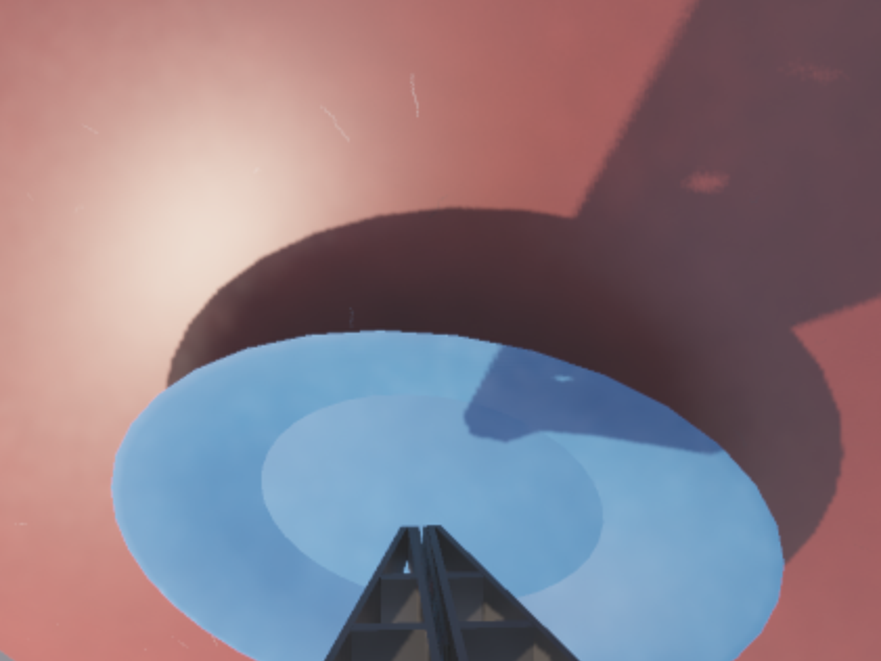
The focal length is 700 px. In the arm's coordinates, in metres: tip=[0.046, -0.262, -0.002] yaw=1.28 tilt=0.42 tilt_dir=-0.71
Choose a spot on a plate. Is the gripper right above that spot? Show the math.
Plate: at (469, 450)
Going straight down, the gripper lands at: (427, 460)
Error right in the picture ≈ 0.011 m
Error up in the picture ≈ 0.006 m
Picture right, in the arm's axes = (cos(yaw), sin(yaw)) = (cos(1.28), sin(1.28)) = (0.287, 0.958)
Picture up, in the arm's axes = (-sin(yaw), cos(yaw)) = (-0.958, 0.287)
Move = error right · picture right + error up · picture up = 0.011 · (0.287, 0.958) + 0.006 · (-0.958, 0.287) = (-0.003, 0.012) m
Goal = tip + move = (0.046, -0.262) + (-0.003, 0.012) = (0.043, -0.250) m
Distance to move = √((-0.003)² + 0.012²) = 0.012 m
Lined up (within 0.02 m)? 0.012 < 0.02, so yes
